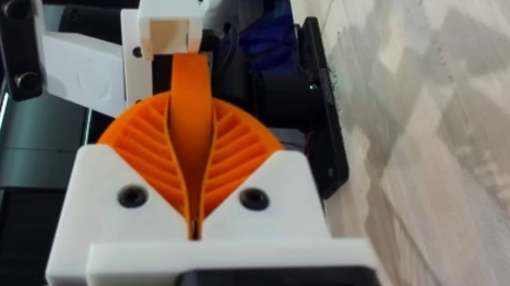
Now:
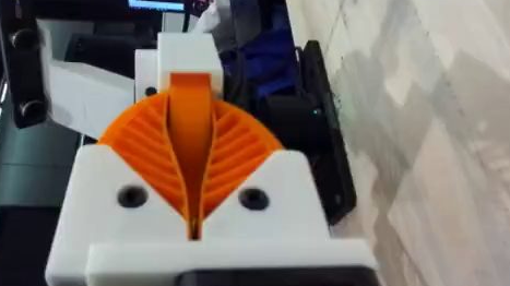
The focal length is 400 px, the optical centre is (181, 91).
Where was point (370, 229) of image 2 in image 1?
[362, 200]
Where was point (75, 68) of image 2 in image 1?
[68, 37]
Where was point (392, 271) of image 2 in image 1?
[381, 240]
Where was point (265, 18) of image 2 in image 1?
[268, 3]
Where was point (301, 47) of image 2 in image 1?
[300, 24]
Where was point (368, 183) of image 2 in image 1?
[361, 155]
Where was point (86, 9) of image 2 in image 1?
out of view
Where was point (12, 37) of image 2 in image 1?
[4, 7]
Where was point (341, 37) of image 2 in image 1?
[338, 12]
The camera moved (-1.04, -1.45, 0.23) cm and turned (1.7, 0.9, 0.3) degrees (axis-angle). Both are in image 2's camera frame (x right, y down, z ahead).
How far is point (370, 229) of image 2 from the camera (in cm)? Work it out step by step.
Same point in image 1: (362, 200)
Lens distortion: small
With the camera's turn undone = (362, 200) rotated by (-1.7, -0.9, -0.3) degrees = (357, 211)
Parallax in y = 211 - 229 = -18 px
Pixels from centre = 211 - 91 = 120 px
Depth = (focal length * move down - pixels from centre * move ahead) / parallax = (400 * (-1.45) - 120 * 0.23) / (-18) = (-580 - 27.6) / (-18) = -607.6 / (-18) = 33.8 cm
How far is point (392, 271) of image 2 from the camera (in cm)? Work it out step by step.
Same point in image 1: (381, 240)
Lens distortion: small
With the camera's turn undone = (381, 240) rotated by (-1.7, -0.9, -0.3) degrees = (376, 251)
Parallax in y = 251 - 271 = -20 px
Pixels from centre = 251 - 91 = 160 px
Depth = (focal length * move down - pixels from centre * move ahead) / parallax = (400 * (-1.45) - 160 * 0.23) / (-20) = (-580 - 36.8) / (-20) = -616.8 / (-20) = 30.8 cm
